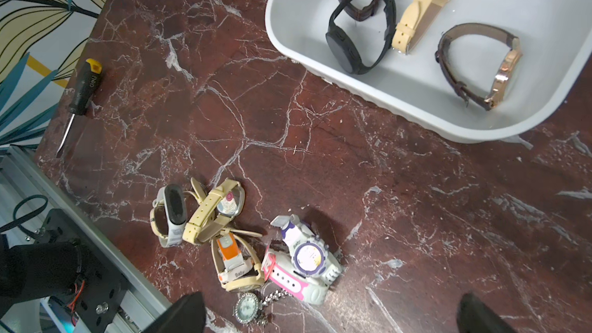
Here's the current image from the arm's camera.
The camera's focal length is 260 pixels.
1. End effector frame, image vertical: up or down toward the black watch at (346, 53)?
up
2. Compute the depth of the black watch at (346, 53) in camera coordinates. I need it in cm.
24.0
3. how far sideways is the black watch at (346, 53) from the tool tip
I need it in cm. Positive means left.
-1.7
